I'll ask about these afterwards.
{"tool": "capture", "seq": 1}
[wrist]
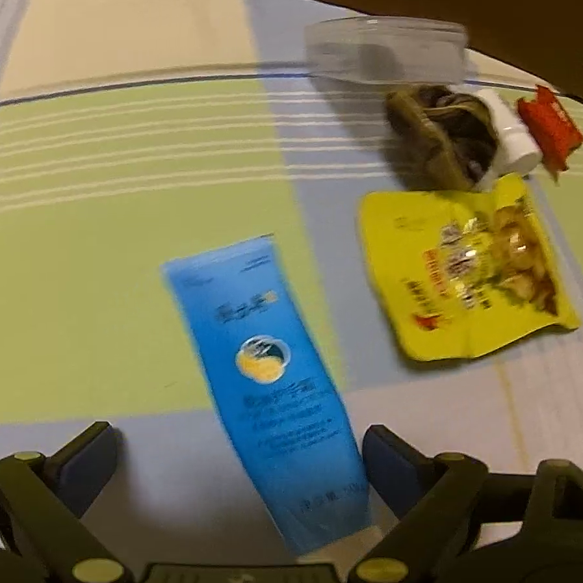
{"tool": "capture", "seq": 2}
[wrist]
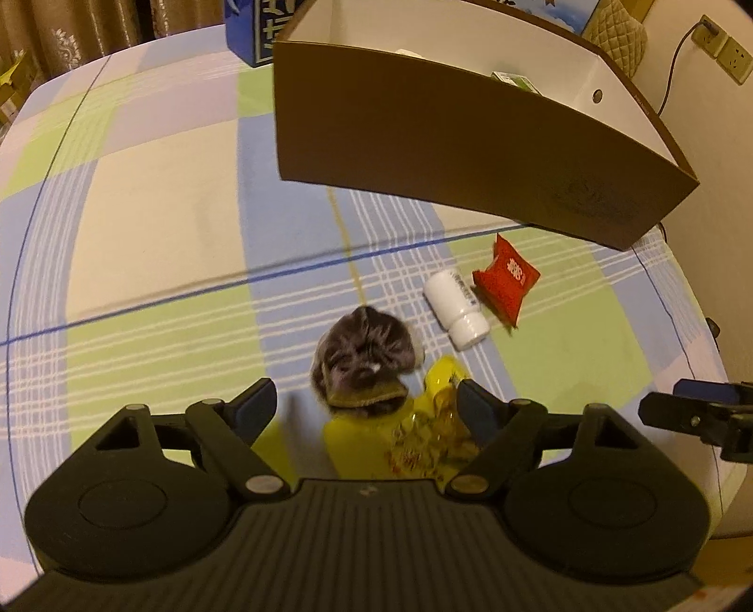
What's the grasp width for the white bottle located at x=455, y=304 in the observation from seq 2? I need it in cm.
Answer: 2.7 centimeters
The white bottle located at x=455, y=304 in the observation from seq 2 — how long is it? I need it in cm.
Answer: 4.9 centimeters
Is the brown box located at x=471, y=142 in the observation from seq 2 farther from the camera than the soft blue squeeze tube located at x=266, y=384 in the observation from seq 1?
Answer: Yes
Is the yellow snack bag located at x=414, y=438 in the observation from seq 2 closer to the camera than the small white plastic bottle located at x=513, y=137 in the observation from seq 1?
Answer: Yes
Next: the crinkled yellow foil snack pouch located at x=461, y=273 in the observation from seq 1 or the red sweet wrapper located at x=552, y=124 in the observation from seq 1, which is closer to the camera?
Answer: The crinkled yellow foil snack pouch
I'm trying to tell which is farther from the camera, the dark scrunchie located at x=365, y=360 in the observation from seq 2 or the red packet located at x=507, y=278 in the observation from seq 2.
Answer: The red packet
